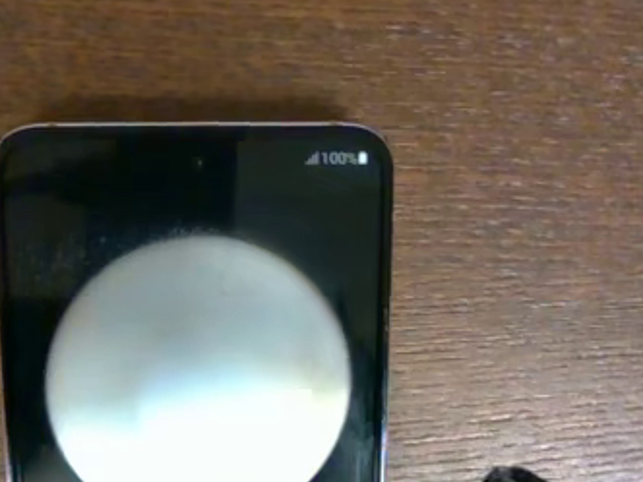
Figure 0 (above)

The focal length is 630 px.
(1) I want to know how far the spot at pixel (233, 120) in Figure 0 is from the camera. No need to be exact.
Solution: Its depth is about 119 millimeters.
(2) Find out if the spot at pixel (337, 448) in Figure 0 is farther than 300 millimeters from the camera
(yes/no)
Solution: no
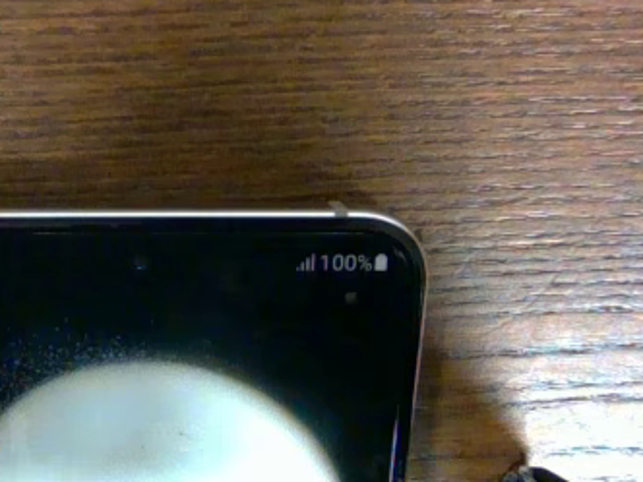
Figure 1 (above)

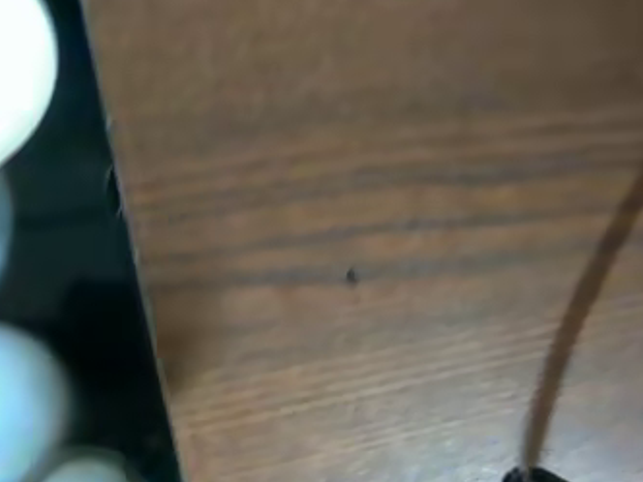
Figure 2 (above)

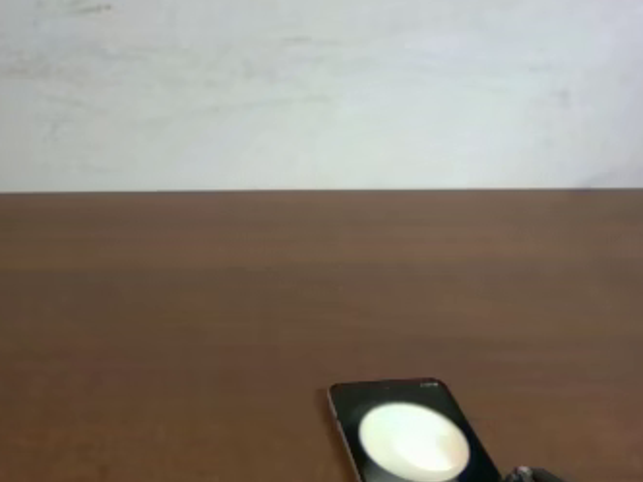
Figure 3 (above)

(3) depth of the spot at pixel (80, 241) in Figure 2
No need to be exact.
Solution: I'd estimate 126 millimeters.
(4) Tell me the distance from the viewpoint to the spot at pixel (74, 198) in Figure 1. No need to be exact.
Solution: 81 millimeters or so.
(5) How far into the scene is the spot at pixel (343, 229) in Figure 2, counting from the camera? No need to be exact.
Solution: The camera is 155 millimeters from the spot at pixel (343, 229) in Figure 2.
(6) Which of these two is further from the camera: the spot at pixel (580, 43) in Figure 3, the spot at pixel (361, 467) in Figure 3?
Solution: The spot at pixel (580, 43) in Figure 3, by depth.
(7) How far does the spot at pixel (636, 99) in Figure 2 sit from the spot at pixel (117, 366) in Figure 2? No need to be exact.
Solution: approx 159 millimeters
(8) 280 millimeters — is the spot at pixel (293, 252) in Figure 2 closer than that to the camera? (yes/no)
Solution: yes
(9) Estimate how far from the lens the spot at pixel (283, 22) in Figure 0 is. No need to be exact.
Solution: The depth is 121 millimeters.
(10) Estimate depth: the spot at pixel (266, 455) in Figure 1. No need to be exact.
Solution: Approximately 83 millimeters.
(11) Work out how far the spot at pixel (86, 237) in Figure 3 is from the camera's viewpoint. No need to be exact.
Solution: About 502 millimeters.
